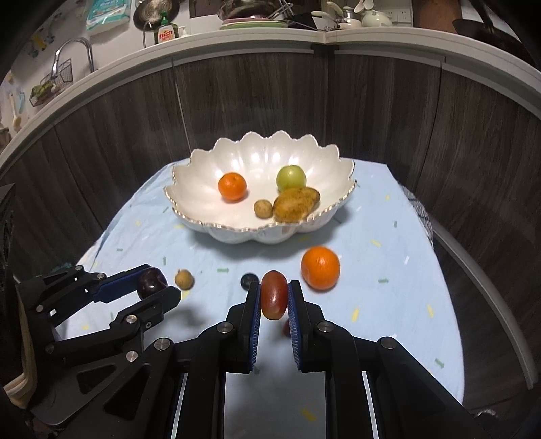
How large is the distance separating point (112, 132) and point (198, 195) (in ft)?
1.233

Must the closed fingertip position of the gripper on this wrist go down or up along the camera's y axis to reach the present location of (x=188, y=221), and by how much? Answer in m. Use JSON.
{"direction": "up", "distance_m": 0.049}

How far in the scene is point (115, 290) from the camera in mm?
120

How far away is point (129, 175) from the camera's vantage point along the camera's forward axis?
1.606 feet

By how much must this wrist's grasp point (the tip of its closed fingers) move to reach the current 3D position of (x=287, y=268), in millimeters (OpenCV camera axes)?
(15, 6, 113)

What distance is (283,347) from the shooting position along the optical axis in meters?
0.175

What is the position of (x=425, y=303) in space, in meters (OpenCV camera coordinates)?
(0.174, 0.081, 0.182)

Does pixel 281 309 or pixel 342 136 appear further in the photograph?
pixel 342 136

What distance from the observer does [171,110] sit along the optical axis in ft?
1.406

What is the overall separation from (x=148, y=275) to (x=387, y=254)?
264 mm

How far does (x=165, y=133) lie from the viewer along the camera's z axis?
0.464 metres

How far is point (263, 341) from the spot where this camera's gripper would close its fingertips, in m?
0.086

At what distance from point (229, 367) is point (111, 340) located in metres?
0.072

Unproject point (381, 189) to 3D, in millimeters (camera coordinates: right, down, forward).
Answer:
(197, -78, 338)

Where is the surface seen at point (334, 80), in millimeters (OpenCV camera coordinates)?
(182, -450, 476)

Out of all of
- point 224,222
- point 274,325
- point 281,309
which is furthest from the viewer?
point 224,222

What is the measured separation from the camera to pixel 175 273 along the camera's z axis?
0.798 feet

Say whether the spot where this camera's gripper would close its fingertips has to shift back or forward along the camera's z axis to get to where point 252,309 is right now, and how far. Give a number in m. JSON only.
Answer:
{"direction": "back", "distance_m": 0.036}

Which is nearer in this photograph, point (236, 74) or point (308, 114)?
point (236, 74)

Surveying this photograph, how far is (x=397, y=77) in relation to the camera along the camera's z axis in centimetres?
29.0

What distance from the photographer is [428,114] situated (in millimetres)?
267

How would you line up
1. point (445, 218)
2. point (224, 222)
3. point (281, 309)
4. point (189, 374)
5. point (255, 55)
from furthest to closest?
point (255, 55) > point (445, 218) > point (224, 222) > point (281, 309) > point (189, 374)

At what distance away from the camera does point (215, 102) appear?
462 mm

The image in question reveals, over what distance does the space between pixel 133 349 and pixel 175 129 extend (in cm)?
54.9

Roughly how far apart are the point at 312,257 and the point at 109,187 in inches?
24.57

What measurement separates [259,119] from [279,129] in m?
0.072

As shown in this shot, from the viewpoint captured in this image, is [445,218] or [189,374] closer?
[189,374]
